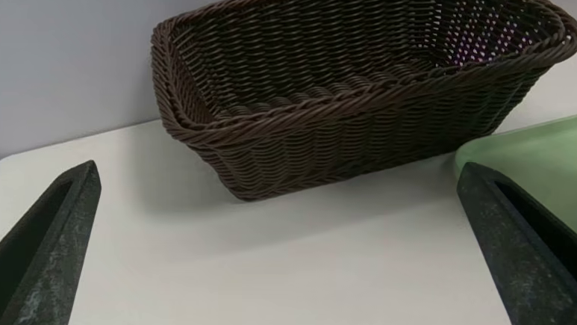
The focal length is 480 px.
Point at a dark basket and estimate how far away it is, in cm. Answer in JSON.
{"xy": [360, 72], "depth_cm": 49.2}
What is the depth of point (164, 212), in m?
0.411
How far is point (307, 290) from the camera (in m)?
0.327
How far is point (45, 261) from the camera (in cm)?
8.5
